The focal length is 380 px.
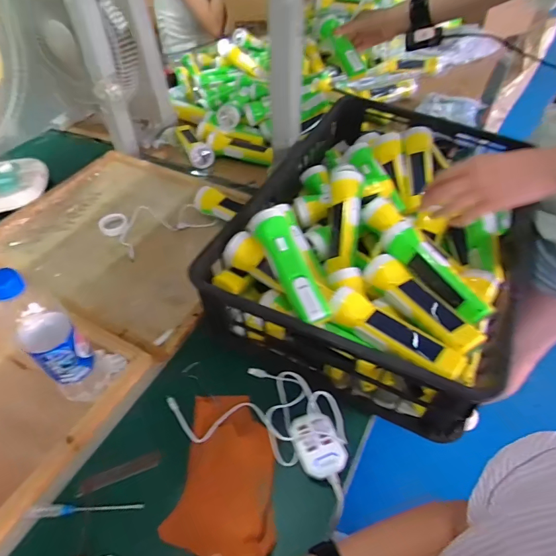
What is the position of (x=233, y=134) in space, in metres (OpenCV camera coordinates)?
(-0.112, -0.364, 0.973)

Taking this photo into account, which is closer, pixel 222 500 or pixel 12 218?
pixel 222 500

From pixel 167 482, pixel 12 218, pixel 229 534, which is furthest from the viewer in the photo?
pixel 12 218

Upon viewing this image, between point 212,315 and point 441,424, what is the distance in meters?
0.351

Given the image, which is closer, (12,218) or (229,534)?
(229,534)

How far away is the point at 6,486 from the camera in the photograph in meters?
0.473

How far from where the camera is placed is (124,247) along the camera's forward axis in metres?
0.743

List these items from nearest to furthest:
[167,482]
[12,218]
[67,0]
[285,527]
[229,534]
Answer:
[229,534], [167,482], [285,527], [67,0], [12,218]

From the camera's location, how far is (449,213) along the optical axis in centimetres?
60.6

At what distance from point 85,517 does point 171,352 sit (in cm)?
22.5

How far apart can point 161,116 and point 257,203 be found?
55.8cm

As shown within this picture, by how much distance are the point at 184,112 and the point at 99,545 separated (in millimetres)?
1029

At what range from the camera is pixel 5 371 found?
1.880 ft

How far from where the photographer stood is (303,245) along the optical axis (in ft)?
2.048

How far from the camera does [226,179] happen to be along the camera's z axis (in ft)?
2.993

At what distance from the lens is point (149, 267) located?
2.396ft

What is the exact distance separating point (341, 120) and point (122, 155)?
0.531m

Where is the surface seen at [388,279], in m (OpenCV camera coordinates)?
(0.151, 0.002, 0.524)

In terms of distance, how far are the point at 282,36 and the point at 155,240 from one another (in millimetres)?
435

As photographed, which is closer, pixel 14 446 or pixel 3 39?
pixel 14 446

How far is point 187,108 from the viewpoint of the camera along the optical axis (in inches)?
43.03

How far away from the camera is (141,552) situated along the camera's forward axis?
42.9 cm

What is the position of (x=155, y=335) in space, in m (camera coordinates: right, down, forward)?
(-0.192, 0.091, 0.599)
